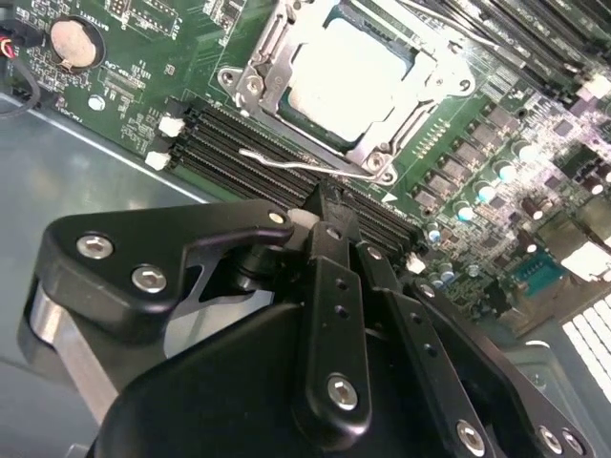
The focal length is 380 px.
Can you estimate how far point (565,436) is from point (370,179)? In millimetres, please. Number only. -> 140
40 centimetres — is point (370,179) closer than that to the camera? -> Yes
